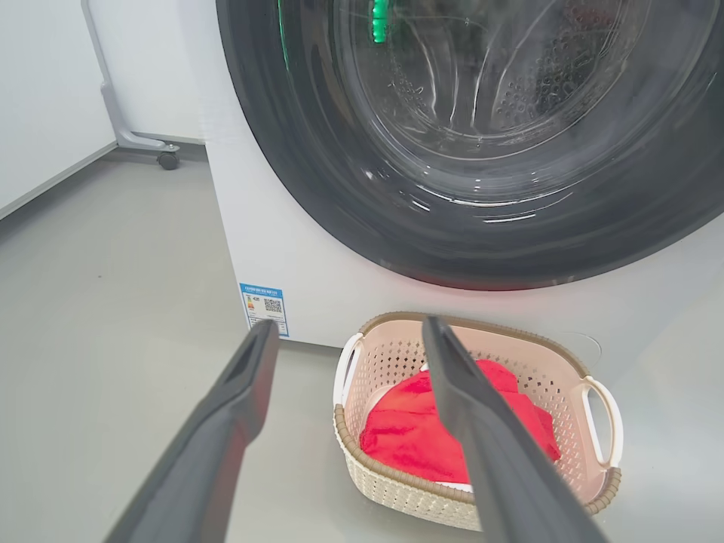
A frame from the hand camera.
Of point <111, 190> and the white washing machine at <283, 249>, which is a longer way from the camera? point <111, 190>
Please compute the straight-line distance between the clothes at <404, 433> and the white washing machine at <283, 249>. 26.7 cm
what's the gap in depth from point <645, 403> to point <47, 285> 13.9 cm
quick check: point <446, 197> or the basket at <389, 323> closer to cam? point <446, 197>
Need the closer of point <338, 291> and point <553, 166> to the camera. point <553, 166>
